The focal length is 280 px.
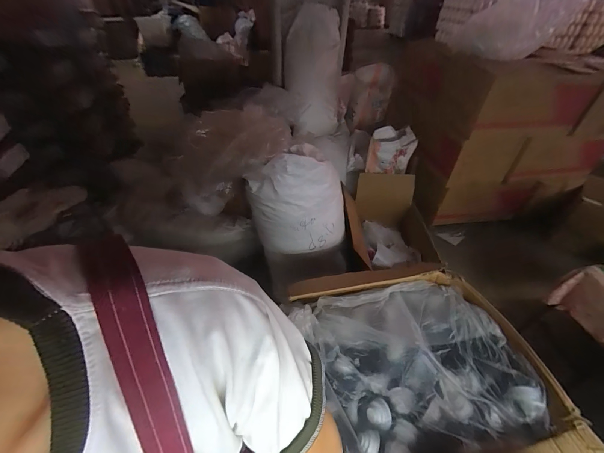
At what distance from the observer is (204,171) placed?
1.211 metres

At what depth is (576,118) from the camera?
1.453 m

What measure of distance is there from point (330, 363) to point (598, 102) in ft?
5.899

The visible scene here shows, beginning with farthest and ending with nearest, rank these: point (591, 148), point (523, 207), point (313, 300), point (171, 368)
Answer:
point (523, 207)
point (591, 148)
point (313, 300)
point (171, 368)

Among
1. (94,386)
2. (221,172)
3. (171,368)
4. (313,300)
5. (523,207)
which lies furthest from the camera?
(523,207)

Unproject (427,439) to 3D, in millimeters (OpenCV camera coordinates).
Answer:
(292, 496, 656)

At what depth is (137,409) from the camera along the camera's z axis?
161mm

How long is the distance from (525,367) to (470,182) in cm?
126.0

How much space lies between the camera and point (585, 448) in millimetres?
577

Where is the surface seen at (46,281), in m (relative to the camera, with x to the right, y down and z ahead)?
(-0.132, 0.028, 0.145)

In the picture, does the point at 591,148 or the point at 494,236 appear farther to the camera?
the point at 494,236

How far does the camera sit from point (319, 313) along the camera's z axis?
91.9 centimetres

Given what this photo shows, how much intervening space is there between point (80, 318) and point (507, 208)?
222.2cm

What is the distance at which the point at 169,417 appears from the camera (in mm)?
174

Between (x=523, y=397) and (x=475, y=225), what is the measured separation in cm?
149.1

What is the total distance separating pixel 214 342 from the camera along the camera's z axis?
172mm

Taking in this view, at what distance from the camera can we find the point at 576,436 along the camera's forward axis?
59.3 cm

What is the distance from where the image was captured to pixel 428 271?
0.946 metres

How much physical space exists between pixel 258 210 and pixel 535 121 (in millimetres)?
1482

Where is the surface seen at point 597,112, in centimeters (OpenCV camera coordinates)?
(147.5, -56.8, 140.5)

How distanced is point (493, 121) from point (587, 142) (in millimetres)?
568

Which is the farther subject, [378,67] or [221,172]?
[378,67]

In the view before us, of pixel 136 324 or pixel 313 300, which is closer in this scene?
pixel 136 324
